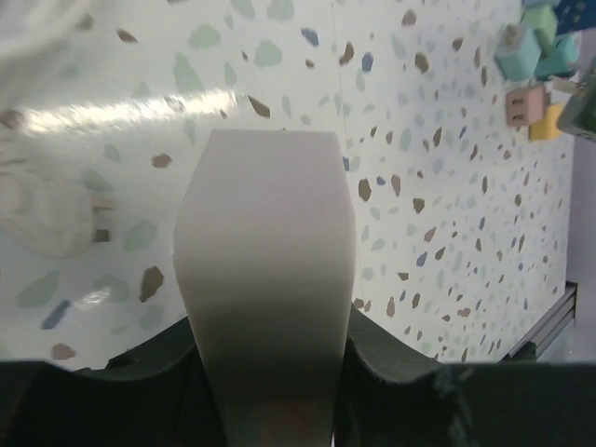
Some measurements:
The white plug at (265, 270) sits 2.5 inches from the camera.
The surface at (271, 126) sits 9.3 inches from the camera.
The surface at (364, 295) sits 12.5 inches from the camera.
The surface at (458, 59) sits 14.0 inches from the camera.
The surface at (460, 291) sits 16.6 inches from the camera.
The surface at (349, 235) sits 2.6 inches from the camera.
